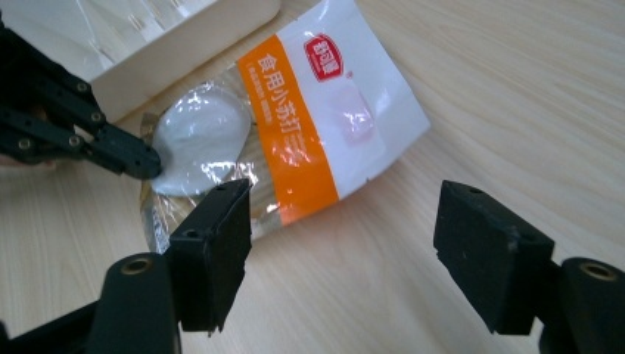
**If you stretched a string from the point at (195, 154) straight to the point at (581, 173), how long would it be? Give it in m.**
The vector from the point at (195, 154) to the point at (581, 173) has a length of 0.238 meters.

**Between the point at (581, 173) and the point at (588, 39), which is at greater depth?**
Ranking the point at (581, 173) and the point at (588, 39) by depth, the farther comes out as the point at (588, 39).

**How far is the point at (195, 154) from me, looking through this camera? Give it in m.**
The distance from the camera to the point at (195, 154) is 0.218 meters.

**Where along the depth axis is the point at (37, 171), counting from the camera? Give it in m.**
Looking through the camera, the point at (37, 171) is about 0.300 meters away.

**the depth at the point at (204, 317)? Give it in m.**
Along the camera's viewing axis, the point at (204, 317) is 0.070 meters out.

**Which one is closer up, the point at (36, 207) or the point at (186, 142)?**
Of the point at (36, 207) and the point at (186, 142), the lower depth value goes to the point at (186, 142).

